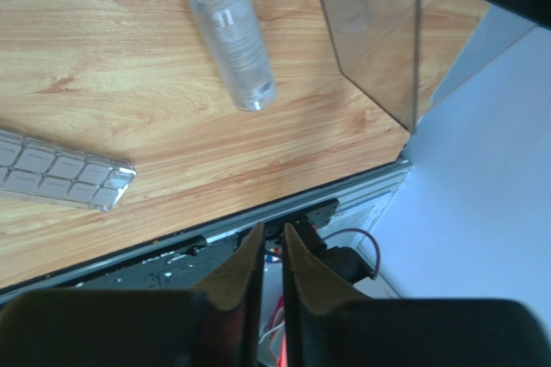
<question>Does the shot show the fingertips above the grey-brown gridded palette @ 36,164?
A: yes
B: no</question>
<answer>B</answer>
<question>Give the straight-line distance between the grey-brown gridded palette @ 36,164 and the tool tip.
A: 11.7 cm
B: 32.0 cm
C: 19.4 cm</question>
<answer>C</answer>
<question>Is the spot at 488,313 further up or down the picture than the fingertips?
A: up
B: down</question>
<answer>B</answer>
